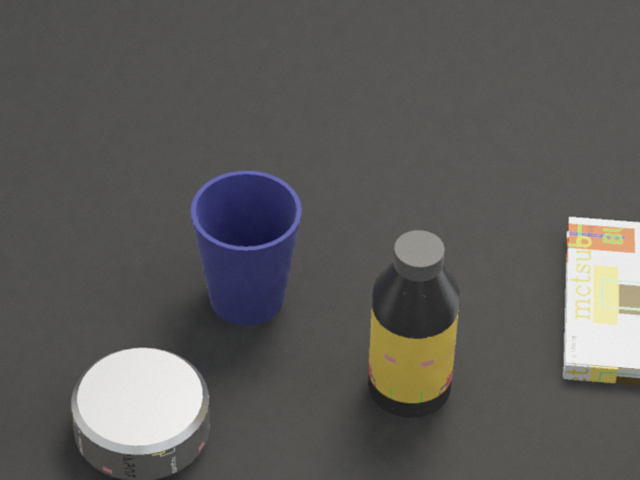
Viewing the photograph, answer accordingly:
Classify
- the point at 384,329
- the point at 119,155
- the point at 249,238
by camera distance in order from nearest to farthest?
1. the point at 384,329
2. the point at 249,238
3. the point at 119,155

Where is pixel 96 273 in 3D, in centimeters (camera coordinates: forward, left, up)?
(149.1, 15.0, -2.2)

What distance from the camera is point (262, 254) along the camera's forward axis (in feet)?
4.592

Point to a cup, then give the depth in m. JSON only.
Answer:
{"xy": [246, 222], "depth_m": 1.465}

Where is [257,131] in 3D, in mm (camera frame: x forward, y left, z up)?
(1587, 45, 77)

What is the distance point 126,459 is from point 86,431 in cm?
3.0

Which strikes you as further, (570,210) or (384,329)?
(570,210)

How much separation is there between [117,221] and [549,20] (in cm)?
37.8

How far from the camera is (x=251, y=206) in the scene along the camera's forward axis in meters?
1.456

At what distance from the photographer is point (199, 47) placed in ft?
5.403

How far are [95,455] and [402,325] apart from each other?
0.205 m

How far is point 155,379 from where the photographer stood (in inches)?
54.46

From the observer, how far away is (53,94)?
5.281ft

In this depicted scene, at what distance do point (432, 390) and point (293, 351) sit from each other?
10.4 centimetres

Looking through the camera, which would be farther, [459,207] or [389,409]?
[459,207]

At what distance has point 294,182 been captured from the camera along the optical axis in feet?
5.094

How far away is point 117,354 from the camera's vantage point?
1.397 m

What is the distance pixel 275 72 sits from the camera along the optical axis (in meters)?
1.630

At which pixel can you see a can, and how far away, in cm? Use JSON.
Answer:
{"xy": [141, 414], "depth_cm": 136.4}
